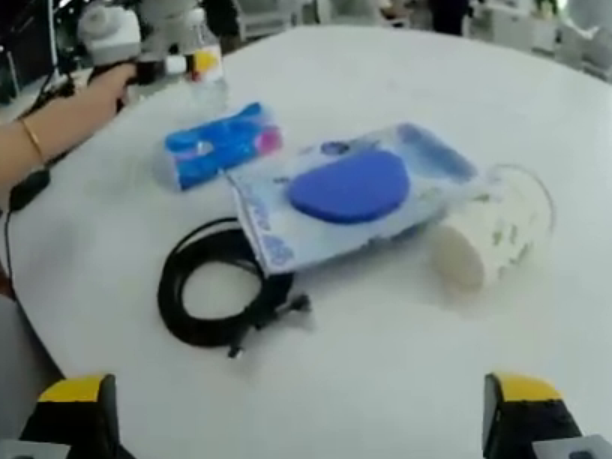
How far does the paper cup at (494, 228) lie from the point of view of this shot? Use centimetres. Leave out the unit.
17.7
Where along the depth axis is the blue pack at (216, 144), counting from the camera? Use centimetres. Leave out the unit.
34.9
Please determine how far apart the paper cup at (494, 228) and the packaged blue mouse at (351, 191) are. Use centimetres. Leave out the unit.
11.6
